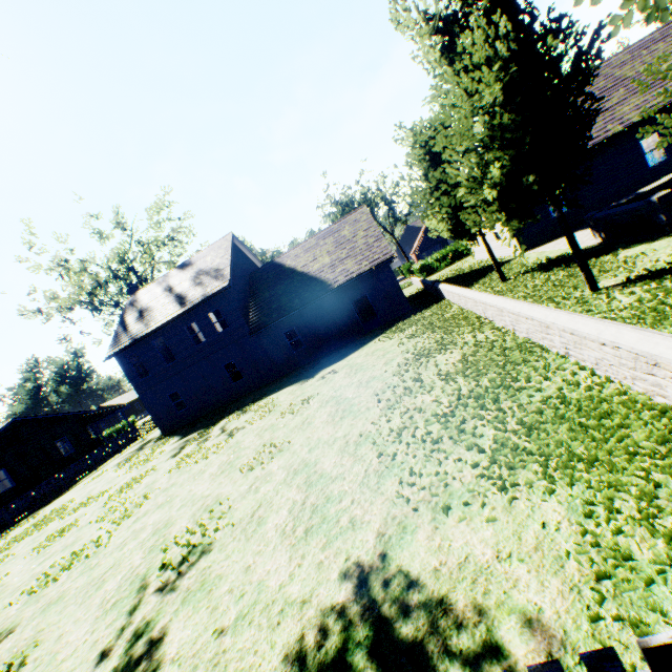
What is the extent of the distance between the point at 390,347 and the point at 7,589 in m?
14.3

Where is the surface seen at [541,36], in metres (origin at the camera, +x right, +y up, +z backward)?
(4.04, 5.90, -6.62)

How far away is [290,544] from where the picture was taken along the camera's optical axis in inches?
195

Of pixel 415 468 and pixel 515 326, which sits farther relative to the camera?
pixel 515 326

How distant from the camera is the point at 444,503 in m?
4.01

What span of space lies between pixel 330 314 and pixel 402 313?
179 inches

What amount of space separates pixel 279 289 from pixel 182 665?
2108cm

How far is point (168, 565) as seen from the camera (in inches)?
243

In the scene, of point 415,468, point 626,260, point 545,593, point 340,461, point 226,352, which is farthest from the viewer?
point 226,352

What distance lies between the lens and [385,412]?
306 inches

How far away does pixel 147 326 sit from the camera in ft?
78.4

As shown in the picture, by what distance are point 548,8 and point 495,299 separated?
19.1ft

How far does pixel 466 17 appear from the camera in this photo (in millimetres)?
7027

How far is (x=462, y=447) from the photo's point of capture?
16.5ft

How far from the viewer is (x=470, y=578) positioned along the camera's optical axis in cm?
311

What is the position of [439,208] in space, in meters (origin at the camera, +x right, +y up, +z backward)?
(4.20, 5.19, -13.66)

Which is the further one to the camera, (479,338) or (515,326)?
(479,338)

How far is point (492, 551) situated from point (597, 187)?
21.8m

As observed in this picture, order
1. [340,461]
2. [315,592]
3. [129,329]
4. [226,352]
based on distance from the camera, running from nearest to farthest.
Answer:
[315,592] < [340,461] < [226,352] < [129,329]

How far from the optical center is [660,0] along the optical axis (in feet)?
6.48

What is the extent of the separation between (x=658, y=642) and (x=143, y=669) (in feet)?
18.0

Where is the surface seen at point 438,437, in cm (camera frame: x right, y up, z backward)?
(167, -165, -548)

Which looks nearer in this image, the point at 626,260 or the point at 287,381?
the point at 626,260
